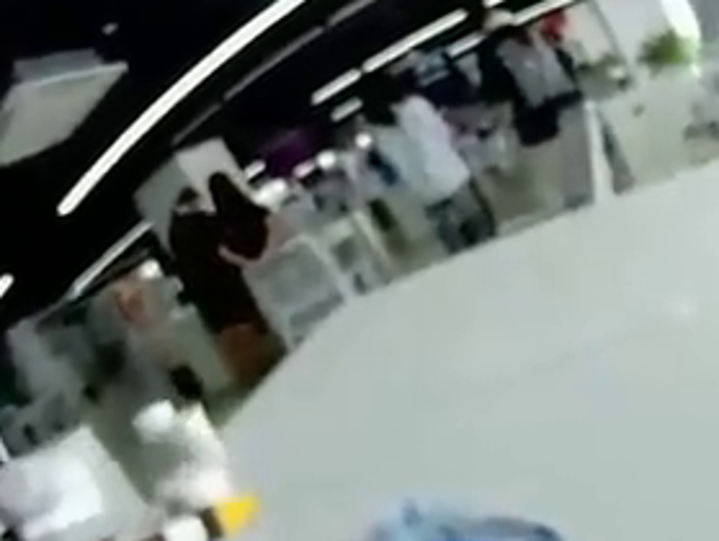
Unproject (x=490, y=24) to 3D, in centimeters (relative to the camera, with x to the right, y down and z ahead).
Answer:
(65.2, -128.1, 253.1)

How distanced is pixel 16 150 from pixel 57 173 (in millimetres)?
1372

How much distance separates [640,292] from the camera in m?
0.56

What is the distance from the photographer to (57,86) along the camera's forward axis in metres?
2.77

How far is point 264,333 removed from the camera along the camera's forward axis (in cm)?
353.1

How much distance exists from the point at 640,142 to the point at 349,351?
8.390 ft

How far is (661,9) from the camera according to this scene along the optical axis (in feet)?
14.36

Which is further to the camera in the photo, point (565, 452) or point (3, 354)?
point (3, 354)

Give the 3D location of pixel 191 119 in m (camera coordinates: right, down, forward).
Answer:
(-1.608, -1.540, 5.074)

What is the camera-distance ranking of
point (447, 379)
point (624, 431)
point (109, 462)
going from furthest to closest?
1. point (109, 462)
2. point (447, 379)
3. point (624, 431)

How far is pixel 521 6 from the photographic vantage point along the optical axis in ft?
16.42

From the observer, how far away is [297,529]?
470mm

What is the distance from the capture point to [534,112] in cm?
256.4

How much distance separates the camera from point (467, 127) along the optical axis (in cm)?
339.1

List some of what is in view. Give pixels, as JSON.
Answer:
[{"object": "bottle", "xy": [184, 457]}]

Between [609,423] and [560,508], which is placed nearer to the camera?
[560,508]

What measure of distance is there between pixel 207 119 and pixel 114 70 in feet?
7.41

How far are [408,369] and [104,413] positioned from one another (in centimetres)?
486.5
